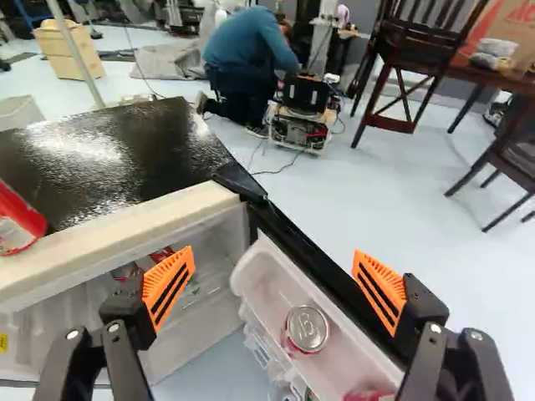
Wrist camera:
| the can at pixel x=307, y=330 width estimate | 5.4 centimeters |
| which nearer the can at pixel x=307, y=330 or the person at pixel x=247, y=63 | the can |
